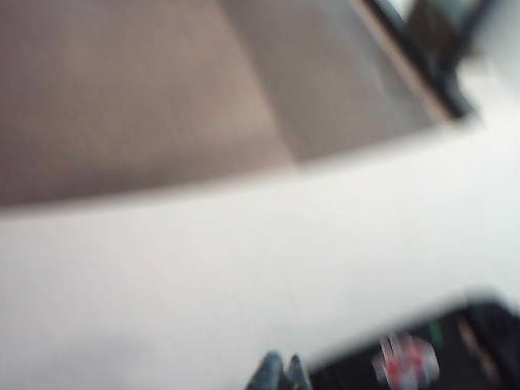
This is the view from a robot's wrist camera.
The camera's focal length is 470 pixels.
Distance from the end of the fingers to the remote control at <444, 371>, please.
A. 302mm
B. 643mm
A. 302mm

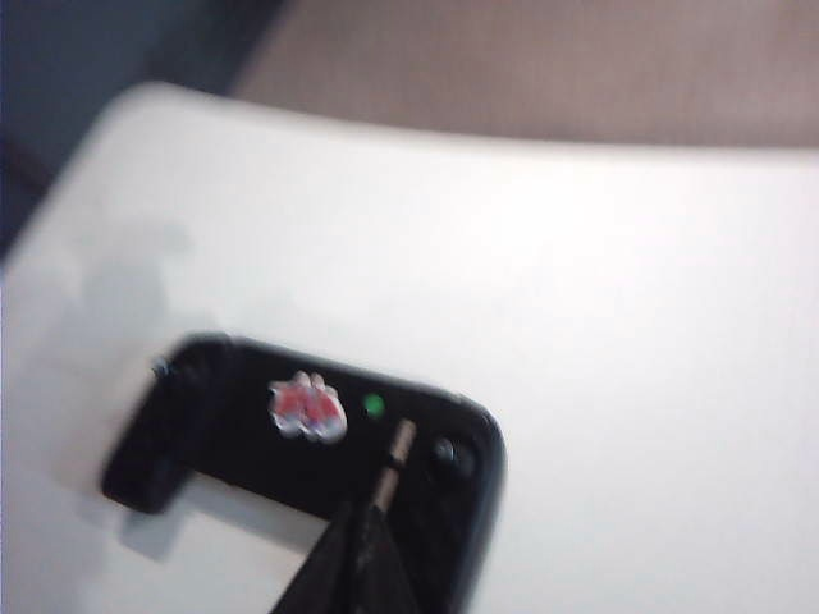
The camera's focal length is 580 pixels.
Distance from the end of the fingers to the remote control at <255, 448>, please.
A. 245mm
B. 125mm
A. 245mm

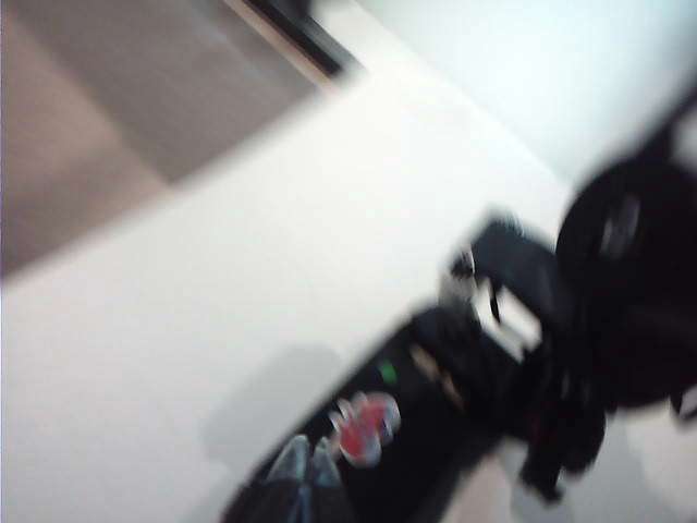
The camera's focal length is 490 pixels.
Distance from the end of the fingers to the controller at <436, 436>, please.
A. 399mm
B. 661mm
C. 145mm
D. 240mm
D. 240mm

